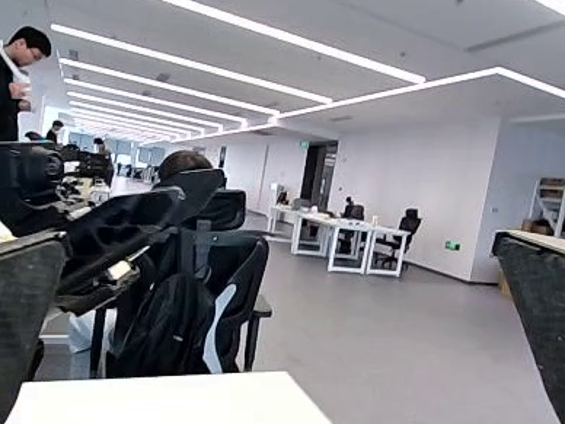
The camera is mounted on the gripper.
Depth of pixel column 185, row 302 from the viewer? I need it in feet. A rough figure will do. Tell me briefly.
Depth: 4 feet.
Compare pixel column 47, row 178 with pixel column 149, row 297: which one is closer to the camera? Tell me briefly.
Pixel column 47, row 178, it seems.
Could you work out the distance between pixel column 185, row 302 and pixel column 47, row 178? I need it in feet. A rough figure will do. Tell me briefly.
~3 feet
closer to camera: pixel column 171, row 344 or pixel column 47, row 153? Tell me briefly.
The nearer one is pixel column 47, row 153.
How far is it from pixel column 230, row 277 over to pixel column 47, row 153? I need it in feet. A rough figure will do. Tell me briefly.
Approximately 4 feet.
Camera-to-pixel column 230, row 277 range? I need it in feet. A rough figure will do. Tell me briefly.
It's 5 feet away.
